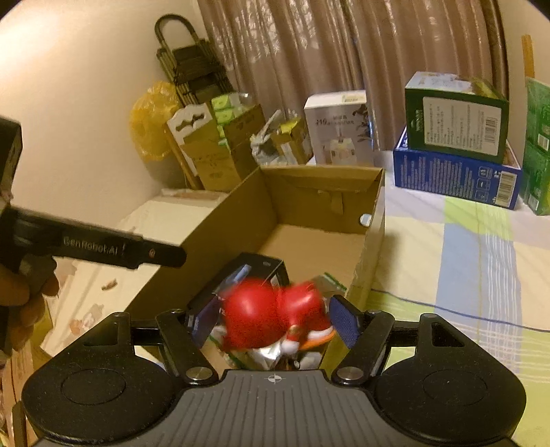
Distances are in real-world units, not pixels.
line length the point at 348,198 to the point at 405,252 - 0.13 meters
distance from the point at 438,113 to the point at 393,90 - 1.09 meters
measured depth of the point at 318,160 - 0.56 meters
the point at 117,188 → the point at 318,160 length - 1.33 meters
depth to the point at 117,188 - 1.35 meters
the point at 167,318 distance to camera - 0.09 meters
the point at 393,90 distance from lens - 1.16 meters
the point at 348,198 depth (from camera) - 0.38 meters
